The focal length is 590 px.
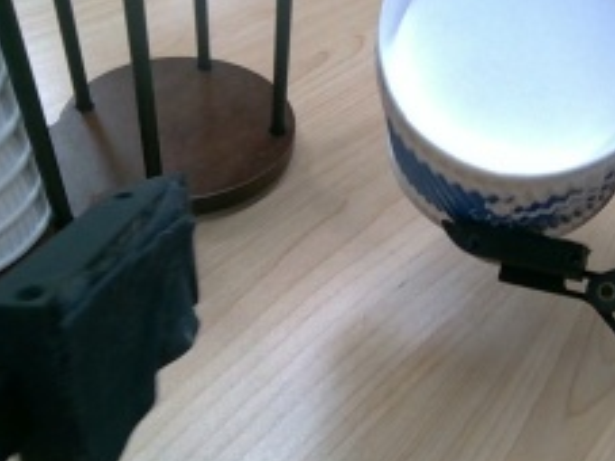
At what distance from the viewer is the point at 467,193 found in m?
0.15

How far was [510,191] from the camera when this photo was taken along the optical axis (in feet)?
0.46

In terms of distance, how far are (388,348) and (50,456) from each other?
164mm

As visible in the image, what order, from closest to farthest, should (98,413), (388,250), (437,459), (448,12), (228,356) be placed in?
(98,413) < (448,12) < (437,459) < (228,356) < (388,250)

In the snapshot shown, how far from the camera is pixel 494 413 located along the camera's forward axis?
209mm

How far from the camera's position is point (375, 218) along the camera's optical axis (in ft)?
0.89

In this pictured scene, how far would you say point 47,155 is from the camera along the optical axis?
0.703 feet

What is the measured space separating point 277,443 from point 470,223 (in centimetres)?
9.8

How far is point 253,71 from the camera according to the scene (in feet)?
1.04

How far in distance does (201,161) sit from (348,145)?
76mm

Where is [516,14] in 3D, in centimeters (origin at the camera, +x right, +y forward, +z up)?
(5.4, 14.3, 5.6)

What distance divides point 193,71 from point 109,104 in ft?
0.15

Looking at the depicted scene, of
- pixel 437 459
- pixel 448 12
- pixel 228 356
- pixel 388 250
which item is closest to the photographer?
pixel 448 12

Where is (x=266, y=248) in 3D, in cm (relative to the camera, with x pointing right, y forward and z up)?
(-1.6, 25.5, -0.7)

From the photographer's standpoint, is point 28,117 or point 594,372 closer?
point 28,117

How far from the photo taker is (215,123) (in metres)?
0.29

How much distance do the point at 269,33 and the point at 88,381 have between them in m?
0.33

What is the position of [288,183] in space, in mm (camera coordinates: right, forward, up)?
(-8, 282, 23)

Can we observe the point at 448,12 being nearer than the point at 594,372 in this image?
Yes

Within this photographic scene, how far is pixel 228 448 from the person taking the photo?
0.653ft

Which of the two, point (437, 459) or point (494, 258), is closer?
point (494, 258)

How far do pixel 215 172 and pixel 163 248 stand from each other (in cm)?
18.2

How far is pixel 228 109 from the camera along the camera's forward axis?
11.67 inches
